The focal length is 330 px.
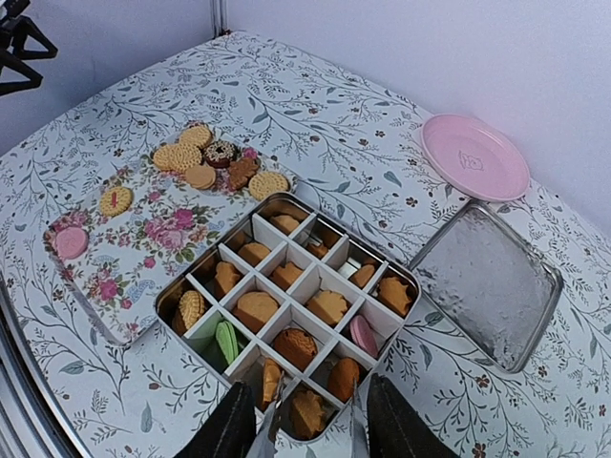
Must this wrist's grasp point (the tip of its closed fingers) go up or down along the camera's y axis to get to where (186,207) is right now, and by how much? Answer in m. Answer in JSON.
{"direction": "up", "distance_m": 0.076}

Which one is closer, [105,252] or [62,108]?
[105,252]

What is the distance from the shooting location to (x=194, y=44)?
0.73 metres

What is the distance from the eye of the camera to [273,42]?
0.68 m

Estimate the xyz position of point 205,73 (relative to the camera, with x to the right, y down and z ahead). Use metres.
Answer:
(-0.201, -0.305, 0.579)

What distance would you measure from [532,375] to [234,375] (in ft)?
1.06

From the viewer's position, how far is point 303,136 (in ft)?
1.56

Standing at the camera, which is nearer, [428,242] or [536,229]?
[428,242]

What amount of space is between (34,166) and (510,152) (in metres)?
0.82

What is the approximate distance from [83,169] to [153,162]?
0.12m

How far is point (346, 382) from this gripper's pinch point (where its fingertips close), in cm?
17.1

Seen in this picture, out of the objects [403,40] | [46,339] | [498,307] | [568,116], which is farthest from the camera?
[403,40]

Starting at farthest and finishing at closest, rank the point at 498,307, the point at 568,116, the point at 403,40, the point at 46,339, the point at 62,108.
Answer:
the point at 62,108 → the point at 403,40 → the point at 568,116 → the point at 498,307 → the point at 46,339

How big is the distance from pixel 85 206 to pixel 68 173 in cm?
10.4

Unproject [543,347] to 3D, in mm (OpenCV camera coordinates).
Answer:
(287, 146, 303)

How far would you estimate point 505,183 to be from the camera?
44.9cm

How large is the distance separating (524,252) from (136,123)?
2.076ft

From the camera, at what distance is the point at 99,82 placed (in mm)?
588

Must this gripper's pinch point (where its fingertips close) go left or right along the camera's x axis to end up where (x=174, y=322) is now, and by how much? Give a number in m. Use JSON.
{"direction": "left", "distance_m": 0.119}

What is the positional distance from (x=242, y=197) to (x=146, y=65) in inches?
21.52

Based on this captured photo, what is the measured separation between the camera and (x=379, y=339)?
0.28 meters

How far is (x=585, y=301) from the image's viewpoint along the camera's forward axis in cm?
34.1

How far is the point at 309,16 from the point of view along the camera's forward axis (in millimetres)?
590

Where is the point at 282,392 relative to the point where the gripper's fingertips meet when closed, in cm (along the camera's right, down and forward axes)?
(-2.1, 7.8, 14.0)

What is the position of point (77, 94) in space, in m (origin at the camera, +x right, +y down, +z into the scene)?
(-0.509, -0.294, 0.558)

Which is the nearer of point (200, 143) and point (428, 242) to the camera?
point (428, 242)

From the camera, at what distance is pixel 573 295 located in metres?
0.35
